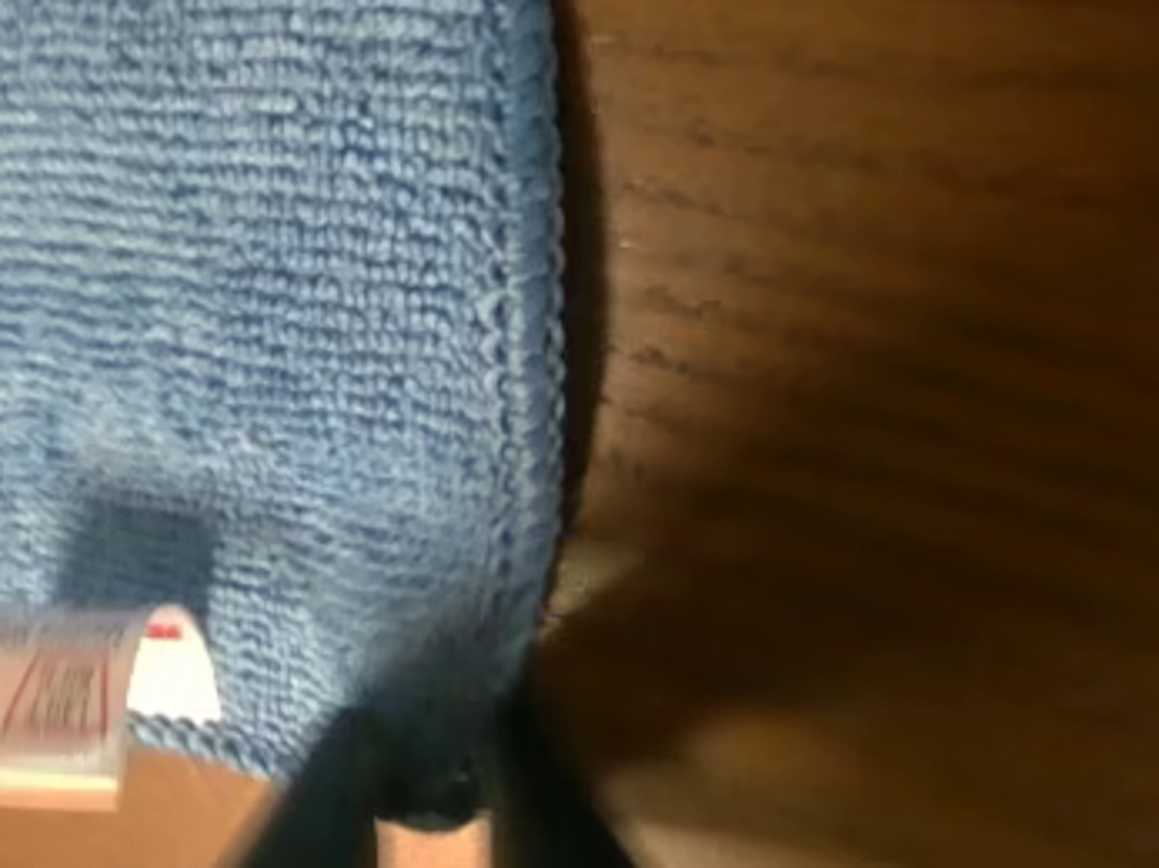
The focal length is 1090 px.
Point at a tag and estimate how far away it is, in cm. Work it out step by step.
Position in the image: (25, 682)
Edge pixels: (45, 609), (45, 806)
Apparent size = 806 − 609 = 197 px
True size ≈ 1.7 cm
Depth = focal length × true size / apparent size = 1090 × 1.7 / 197 = 9.4 cm
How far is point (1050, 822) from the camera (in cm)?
7.8
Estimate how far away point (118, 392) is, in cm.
9.6
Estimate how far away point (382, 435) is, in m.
0.087
